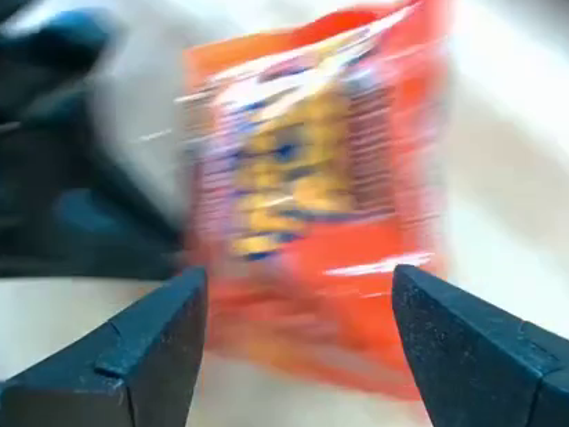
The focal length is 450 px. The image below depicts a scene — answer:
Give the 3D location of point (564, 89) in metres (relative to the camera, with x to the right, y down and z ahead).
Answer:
(0.115, -0.051, 0.187)

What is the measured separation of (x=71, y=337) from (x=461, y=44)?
0.759 feet

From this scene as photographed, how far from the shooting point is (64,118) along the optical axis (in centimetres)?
16.2

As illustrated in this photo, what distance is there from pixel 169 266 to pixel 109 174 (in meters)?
0.044

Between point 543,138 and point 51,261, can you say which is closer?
point 51,261

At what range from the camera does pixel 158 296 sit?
84 millimetres

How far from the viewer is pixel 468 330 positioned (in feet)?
0.250

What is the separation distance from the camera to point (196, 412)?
0.198 m

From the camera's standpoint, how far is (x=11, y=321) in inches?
9.06

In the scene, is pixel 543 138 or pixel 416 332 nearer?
pixel 416 332

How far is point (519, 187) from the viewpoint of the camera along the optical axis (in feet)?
0.603

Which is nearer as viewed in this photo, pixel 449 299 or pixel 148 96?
pixel 449 299

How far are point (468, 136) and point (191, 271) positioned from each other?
0.469 ft

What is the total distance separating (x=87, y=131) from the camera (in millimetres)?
169

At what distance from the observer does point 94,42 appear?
194 millimetres

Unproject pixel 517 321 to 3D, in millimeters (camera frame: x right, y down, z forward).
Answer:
(40, 18, 78)

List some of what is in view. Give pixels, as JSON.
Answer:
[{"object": "packet", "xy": [311, 203]}]

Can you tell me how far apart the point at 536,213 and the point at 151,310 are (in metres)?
0.162
